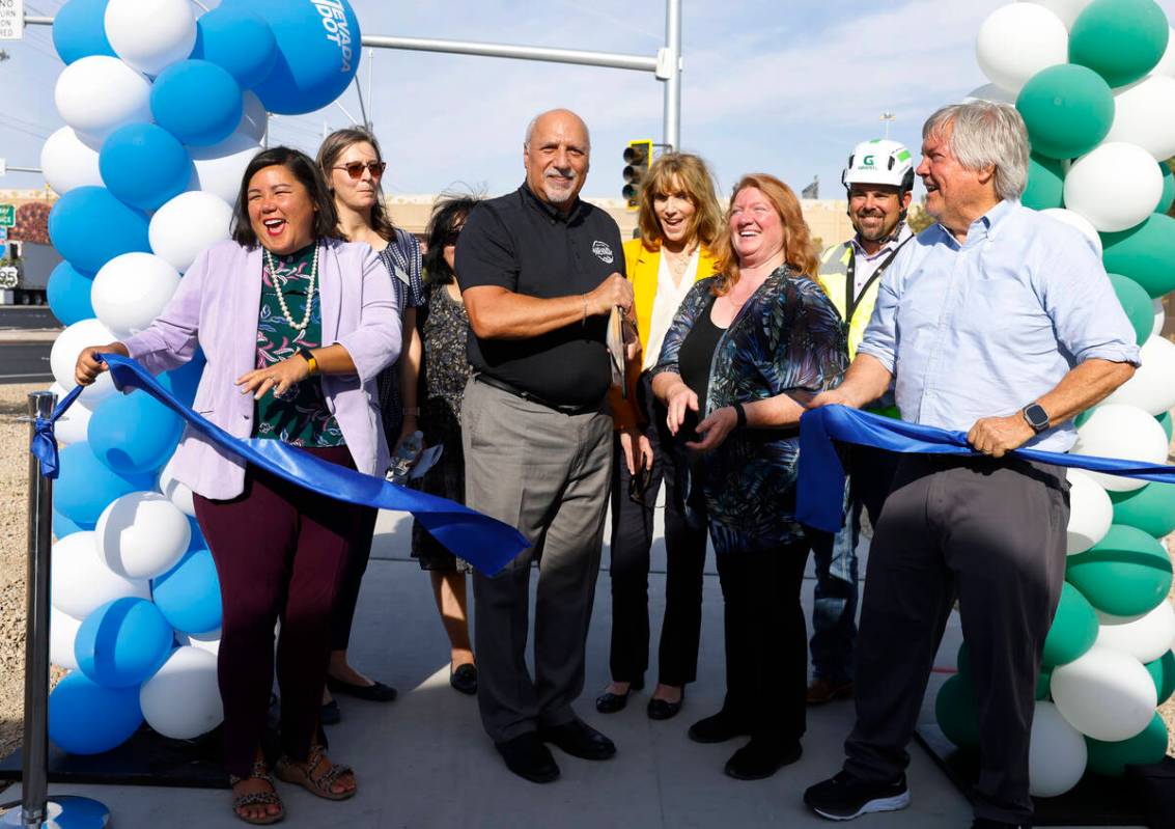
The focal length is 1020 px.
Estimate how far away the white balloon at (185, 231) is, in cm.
328.1
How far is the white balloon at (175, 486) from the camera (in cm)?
338.1
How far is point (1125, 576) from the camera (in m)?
3.217
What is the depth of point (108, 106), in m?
3.264
